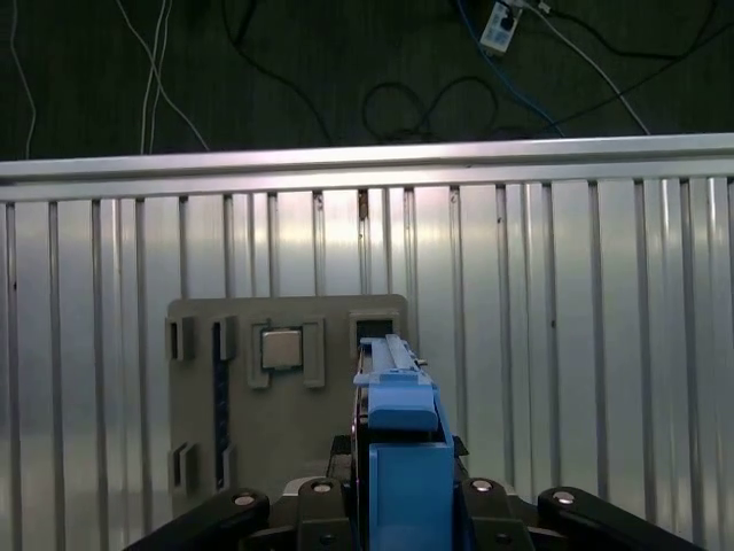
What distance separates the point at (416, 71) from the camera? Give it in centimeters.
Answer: 123.9 cm
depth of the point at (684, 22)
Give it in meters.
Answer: 1.230 m
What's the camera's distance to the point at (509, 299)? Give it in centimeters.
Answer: 39.4 cm
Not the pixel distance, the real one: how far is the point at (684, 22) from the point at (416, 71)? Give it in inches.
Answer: 29.2 in
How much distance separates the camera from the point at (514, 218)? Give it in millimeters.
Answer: 396 mm
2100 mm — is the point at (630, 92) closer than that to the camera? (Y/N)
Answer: Y
